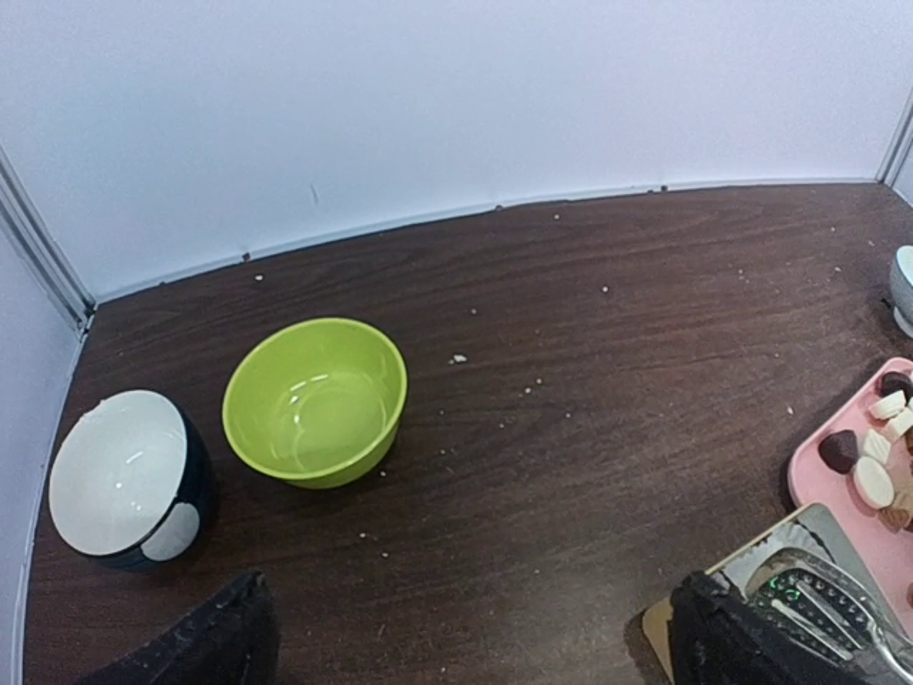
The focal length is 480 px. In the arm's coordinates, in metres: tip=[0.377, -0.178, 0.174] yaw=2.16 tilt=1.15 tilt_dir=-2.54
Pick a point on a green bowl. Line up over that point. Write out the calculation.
Green bowl: at (314, 400)
Where the gripper would land: (485, 666)
Offset right in the picture: about -0.112 m
Offset up in the picture: about 0.162 m
Picture right, in the arm's axes = (cos(yaw), sin(yaw)) = (cos(2.16), sin(2.16)) = (-0.556, 0.831)
Picture up, in the arm's axes = (-sin(yaw), cos(yaw)) = (-0.831, -0.556)
Move = offset right * picture right + offset up * picture up = -0.112 * (-0.556, 0.831) + 0.162 * (-0.831, -0.556) = (-0.072, -0.183) m
New position = tip + move = (0.377, -0.178) + (-0.072, -0.183) = (0.305, -0.361) m
Distance to move = sqrt((-0.072)^2 + (-0.183)^2) = 0.197 m
Lined up before moving (within 0.02 m)? 0.197 >= 0.02, so no
